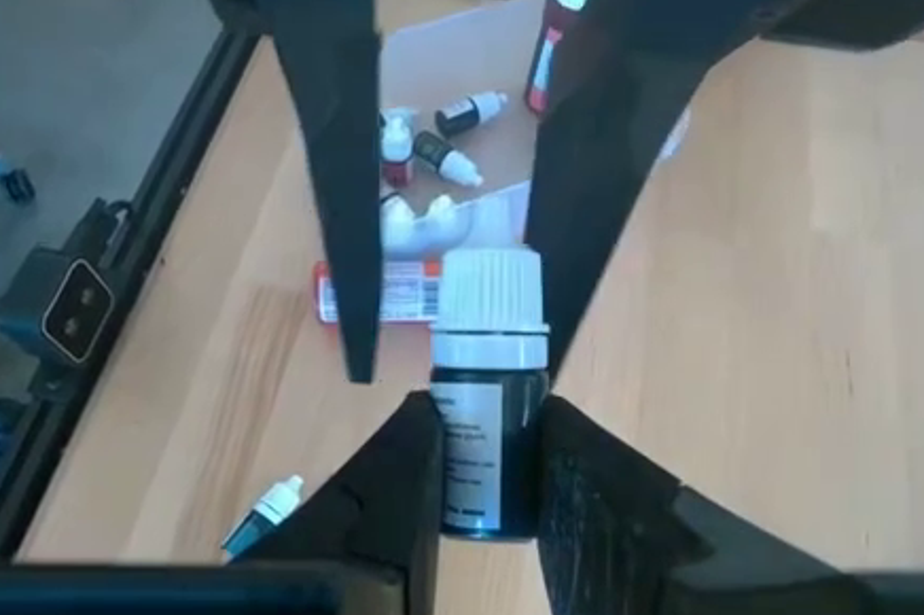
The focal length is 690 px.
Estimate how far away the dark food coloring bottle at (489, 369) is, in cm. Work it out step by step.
Actual size ≈ 1.6 cm
Edges: (433, 369), (545, 369)
Apparent size = 545 - 433 = 112 px
Depth = focal length × actual size / apparent size = 690 × 1.6 / 112 = 9.9 cm
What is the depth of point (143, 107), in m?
1.484
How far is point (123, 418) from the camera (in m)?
0.358
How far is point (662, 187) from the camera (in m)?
0.430
